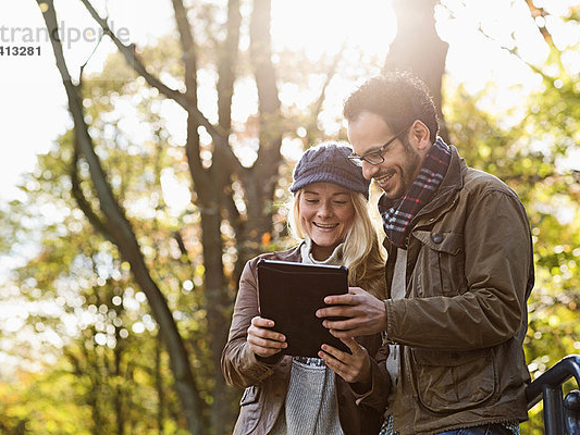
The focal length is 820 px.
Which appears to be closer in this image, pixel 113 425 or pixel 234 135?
pixel 234 135

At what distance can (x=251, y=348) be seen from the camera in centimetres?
284

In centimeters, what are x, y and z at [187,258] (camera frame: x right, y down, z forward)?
(-157, 63, 1254)

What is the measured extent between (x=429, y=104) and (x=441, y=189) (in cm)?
37

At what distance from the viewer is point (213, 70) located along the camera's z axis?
1186 centimetres

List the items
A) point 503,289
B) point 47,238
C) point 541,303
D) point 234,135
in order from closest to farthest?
point 503,289, point 541,303, point 234,135, point 47,238

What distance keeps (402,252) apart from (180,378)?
14.0 feet

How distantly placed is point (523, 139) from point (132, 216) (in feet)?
26.8

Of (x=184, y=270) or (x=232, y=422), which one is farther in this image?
(x=184, y=270)

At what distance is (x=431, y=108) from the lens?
9.09 feet

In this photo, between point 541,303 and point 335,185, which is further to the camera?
point 541,303

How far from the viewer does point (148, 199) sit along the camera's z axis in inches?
564

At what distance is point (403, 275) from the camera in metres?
2.71

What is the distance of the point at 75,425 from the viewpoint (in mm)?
16407

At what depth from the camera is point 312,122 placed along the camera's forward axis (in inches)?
343

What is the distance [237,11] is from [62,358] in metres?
8.49

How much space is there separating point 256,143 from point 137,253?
5.40m

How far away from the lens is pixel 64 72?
590cm

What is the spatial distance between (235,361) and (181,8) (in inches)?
287

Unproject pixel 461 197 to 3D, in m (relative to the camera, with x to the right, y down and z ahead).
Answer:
(0.53, -0.06, 2.49)

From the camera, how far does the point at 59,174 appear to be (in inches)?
554

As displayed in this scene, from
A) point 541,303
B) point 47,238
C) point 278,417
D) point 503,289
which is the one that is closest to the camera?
point 503,289

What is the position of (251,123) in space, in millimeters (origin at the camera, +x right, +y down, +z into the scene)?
(-537, -1327, 11504)
